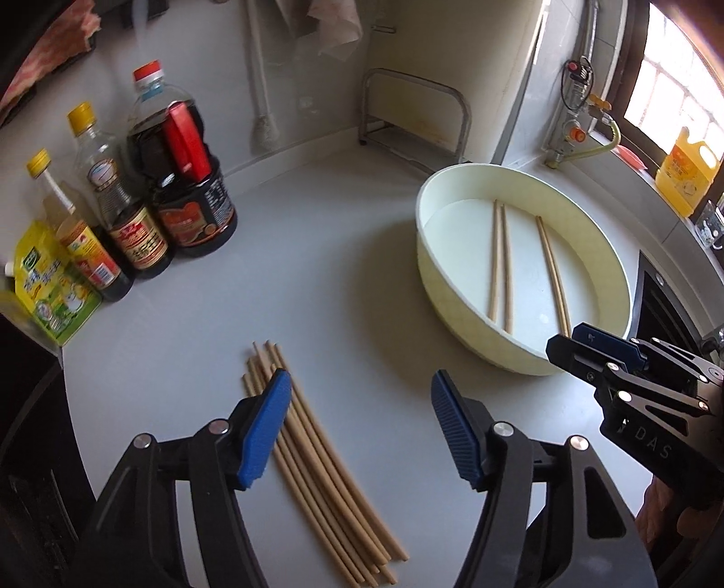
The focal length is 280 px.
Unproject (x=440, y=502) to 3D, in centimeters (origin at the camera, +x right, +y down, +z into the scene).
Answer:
(6.9, 17.3, 18.8)

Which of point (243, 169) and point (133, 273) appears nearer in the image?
point (133, 273)

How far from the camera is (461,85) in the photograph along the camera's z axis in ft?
0.89

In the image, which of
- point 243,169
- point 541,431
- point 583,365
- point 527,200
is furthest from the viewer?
point 243,169

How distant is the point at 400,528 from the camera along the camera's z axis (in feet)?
0.58

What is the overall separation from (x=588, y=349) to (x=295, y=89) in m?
0.47

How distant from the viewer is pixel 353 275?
1.024 feet

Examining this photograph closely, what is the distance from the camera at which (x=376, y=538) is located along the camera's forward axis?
168 millimetres

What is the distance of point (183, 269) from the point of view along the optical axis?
31.4 cm

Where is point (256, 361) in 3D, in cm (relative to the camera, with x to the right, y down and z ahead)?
(-10.1, 5.6, 25.1)

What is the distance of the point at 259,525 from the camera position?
0.17 meters

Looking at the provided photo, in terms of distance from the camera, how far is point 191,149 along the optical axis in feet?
0.70

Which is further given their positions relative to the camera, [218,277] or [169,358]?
[218,277]

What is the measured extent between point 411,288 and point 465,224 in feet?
0.39

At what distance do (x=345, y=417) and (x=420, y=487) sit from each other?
0.09 meters

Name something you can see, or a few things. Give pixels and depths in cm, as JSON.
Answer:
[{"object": "worktop", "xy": [344, 272], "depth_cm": 31.4}]

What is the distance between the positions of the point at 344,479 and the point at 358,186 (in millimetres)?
388

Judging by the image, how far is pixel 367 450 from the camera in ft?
0.71
